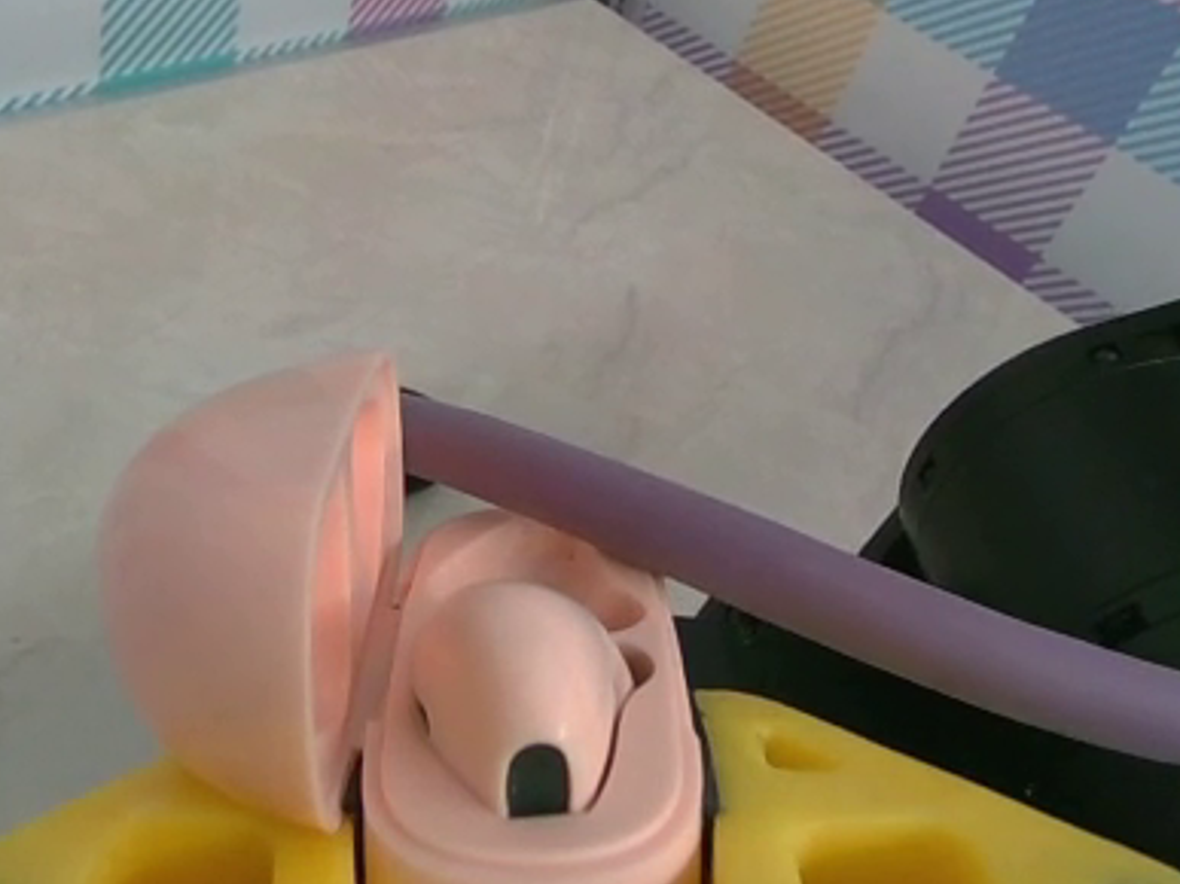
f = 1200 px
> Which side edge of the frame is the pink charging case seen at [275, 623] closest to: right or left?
left
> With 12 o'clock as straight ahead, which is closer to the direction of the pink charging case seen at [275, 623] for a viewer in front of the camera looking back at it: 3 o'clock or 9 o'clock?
3 o'clock
